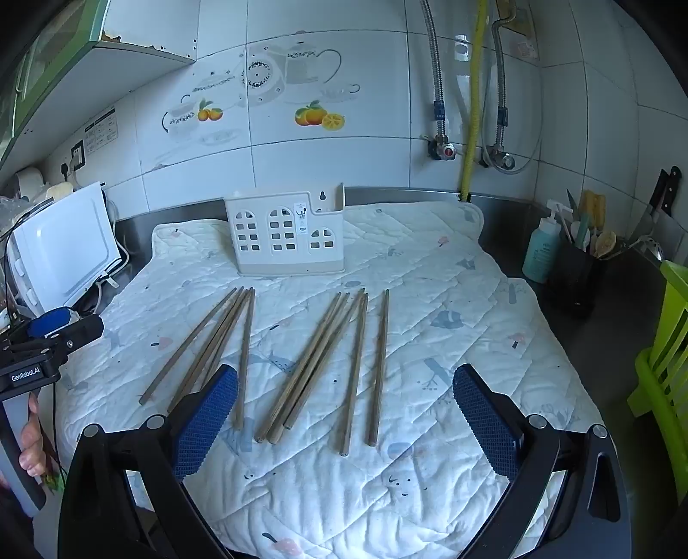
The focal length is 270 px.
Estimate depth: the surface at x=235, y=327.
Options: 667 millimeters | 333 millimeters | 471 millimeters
333 millimeters
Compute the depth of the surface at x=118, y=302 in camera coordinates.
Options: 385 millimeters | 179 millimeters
385 millimeters
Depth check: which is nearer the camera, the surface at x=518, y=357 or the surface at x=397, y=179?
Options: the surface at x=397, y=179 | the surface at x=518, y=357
the surface at x=518, y=357
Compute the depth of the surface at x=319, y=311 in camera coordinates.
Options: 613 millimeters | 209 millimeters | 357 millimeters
357 millimeters
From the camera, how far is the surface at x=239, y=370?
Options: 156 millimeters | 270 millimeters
270 millimeters
